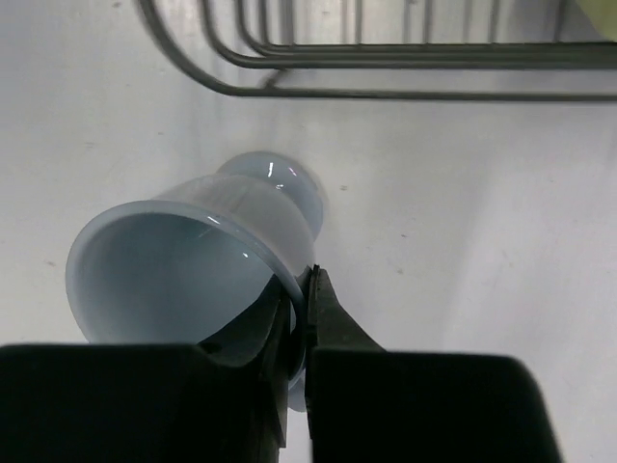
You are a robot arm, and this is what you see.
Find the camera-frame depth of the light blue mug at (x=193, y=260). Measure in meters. 0.170 m
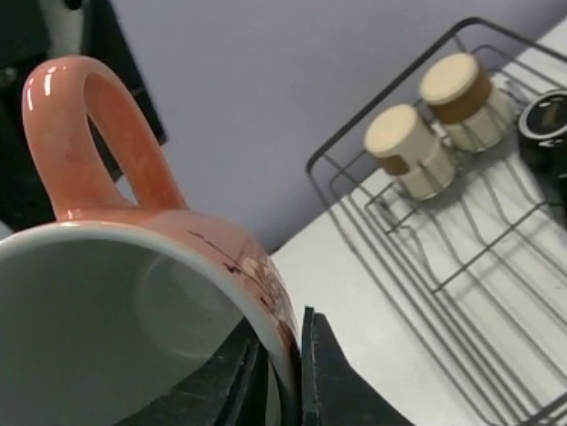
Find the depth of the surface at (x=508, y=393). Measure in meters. 0.500 m
